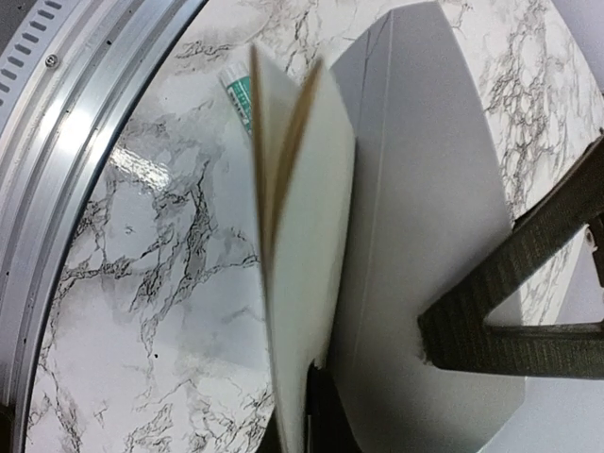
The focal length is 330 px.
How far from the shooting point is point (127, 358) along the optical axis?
221 mm

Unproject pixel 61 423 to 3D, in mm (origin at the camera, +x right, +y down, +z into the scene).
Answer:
(-210, 179, 204)

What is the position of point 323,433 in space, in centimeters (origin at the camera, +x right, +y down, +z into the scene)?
(0.6, 4.6, 6.2)

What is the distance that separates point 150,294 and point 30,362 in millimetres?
132

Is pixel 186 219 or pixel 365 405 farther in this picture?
pixel 186 219

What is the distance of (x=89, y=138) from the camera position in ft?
0.634

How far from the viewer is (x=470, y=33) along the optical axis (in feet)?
0.968

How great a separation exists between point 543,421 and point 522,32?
65.6cm

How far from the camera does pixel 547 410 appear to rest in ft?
1.329

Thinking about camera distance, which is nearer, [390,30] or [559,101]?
[390,30]

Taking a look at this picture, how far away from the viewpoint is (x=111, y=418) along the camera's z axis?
221mm

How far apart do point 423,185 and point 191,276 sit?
19.2cm

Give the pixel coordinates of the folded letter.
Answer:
(302,264)

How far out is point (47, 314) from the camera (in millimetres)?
195

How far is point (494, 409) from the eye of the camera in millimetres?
62

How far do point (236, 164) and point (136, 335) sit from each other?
0.152 m

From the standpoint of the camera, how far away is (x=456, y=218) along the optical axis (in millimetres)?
75

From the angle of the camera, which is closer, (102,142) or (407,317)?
(407,317)
